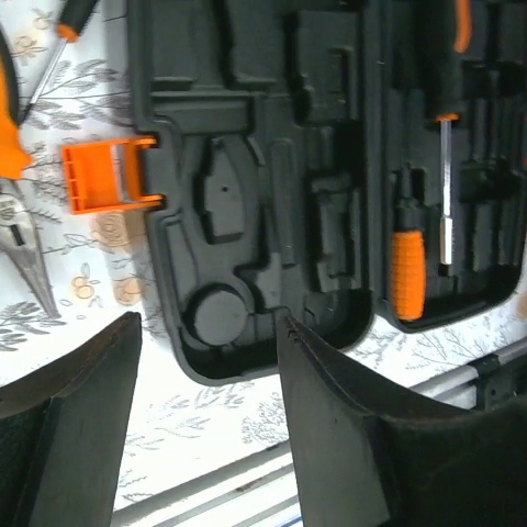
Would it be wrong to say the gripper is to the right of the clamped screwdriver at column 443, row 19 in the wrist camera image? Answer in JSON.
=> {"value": "yes"}
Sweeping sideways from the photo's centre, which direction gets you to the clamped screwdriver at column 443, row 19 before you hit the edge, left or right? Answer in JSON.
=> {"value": "right"}
